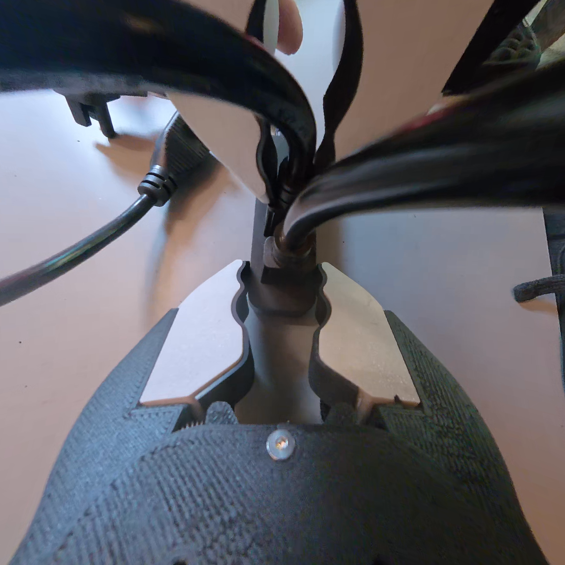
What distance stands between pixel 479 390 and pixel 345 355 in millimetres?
138

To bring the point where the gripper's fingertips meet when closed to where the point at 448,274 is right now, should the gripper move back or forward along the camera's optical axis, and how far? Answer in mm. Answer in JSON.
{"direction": "forward", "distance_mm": 26}

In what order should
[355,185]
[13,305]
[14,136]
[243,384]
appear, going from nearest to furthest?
1. [355,185]
2. [243,384]
3. [13,305]
4. [14,136]

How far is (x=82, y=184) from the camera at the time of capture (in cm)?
16.3

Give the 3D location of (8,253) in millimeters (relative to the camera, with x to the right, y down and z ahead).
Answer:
(-168, -18, 146)

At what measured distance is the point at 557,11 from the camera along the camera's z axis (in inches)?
23.52

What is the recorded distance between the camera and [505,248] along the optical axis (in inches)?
7.09

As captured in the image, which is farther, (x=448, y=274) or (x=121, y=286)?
(x=448, y=274)

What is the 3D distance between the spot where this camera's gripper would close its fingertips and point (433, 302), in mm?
108

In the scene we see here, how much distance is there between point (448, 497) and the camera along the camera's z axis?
1.69 inches

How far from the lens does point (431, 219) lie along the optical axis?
181 millimetres

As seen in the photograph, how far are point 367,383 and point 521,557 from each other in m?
0.036

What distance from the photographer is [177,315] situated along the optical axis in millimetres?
89

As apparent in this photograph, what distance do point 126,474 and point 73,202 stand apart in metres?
0.182

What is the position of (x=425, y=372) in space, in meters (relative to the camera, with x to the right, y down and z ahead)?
(0.042, 0.026, 0.069)

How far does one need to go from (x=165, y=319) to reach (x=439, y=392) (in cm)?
9.0

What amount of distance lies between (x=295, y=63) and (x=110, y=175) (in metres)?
0.184

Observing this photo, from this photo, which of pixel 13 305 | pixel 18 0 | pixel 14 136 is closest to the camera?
pixel 18 0

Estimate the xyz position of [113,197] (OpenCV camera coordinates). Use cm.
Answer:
(-11.6, -5.9, 16.2)

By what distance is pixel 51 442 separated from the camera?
0.403ft

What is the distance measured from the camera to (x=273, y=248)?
0.101 m

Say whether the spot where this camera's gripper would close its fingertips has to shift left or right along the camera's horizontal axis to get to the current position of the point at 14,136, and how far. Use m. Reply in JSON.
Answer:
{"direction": "left", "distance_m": 0.188}

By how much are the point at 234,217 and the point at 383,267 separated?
0.111m

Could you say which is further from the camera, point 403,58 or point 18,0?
point 403,58

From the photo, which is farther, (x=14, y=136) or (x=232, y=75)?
(x=14, y=136)

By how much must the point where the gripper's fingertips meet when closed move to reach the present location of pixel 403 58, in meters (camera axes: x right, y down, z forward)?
(0.026, -0.039, -0.094)

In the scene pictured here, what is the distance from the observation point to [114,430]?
0.182 feet
